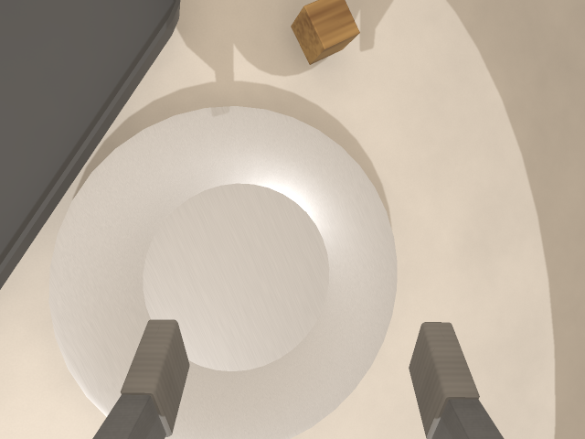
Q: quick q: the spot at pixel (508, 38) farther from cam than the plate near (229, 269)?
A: Yes.
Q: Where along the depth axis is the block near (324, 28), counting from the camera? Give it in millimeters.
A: 221
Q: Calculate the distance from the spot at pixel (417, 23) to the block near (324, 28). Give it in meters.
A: 0.089
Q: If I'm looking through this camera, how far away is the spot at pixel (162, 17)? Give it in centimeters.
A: 21.5
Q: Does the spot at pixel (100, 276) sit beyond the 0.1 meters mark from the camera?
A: Yes.
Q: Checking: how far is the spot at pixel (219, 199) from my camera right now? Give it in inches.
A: 8.8
